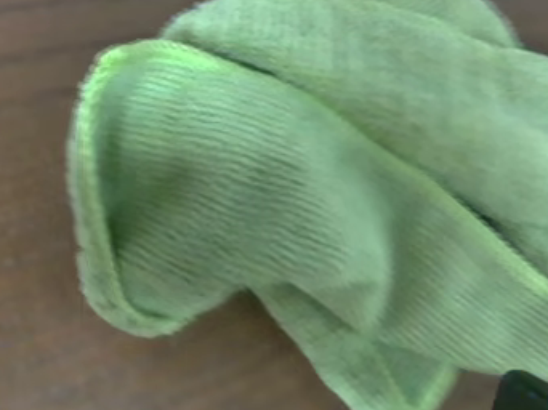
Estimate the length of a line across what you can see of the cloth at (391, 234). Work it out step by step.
Actual size ~ 12.2 cm
Edge pixels: (325, 383), (492, 8)
Apparent size = sqrt((492 - 325)**2 + (383 - 8)**2) = 411 px
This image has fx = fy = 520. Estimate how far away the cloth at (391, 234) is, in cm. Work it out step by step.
Depth = focal length * actual size / apparent size = 520 * 12.2 / 411 = 15.4 cm
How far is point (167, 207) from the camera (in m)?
0.124
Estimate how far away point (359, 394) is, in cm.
15.3
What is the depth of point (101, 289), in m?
0.131
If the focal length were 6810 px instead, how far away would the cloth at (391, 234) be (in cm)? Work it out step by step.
Depth = focal length * actual size / apparent size = 6810 * 12.2 / 411 = 202.1 cm
